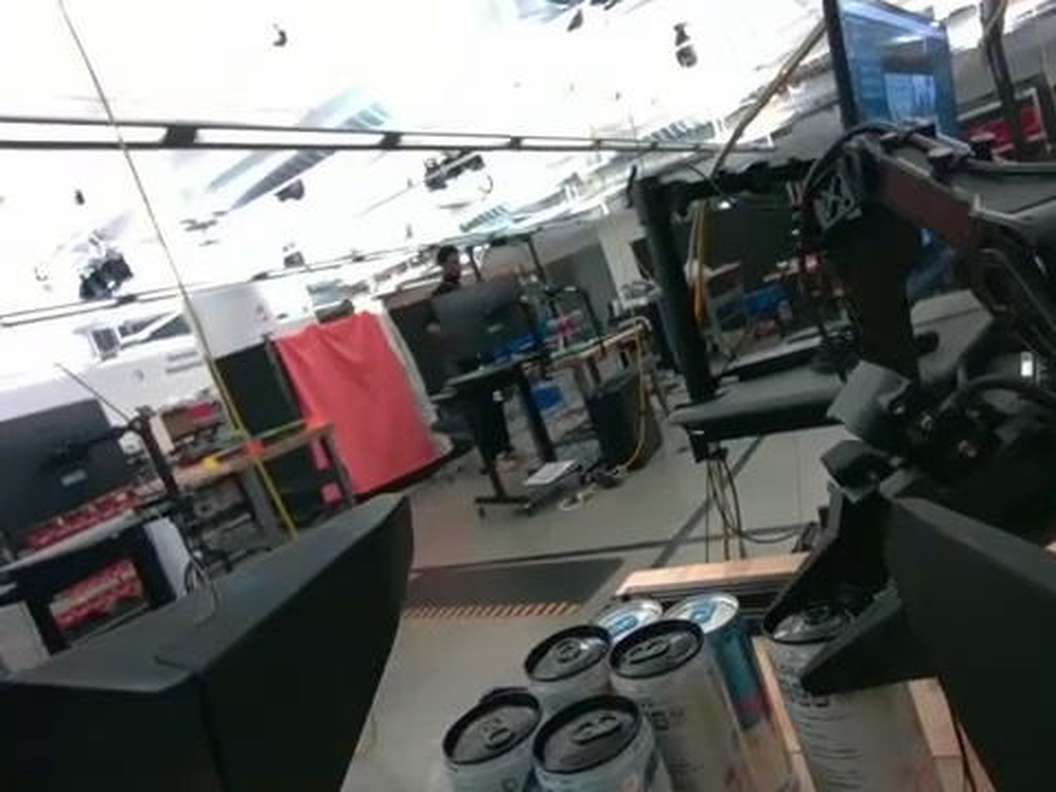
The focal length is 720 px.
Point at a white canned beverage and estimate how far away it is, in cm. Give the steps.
Position in the image: (568, 674)
Opposite edges: (528, 684), (609, 650)
Size in the image = √((609 − 528)² + (684 − 650)²) = 88 px
Actual size ≈ 4.9 cm
Depth = focal length × actual size ÷ size in the image = 720 × 4.9 ÷ 88 = 40.1 cm
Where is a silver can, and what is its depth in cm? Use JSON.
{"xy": [489, 735], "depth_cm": 35.8}
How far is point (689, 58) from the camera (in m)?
5.19
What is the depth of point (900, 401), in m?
0.29
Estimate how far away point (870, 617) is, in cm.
29.5
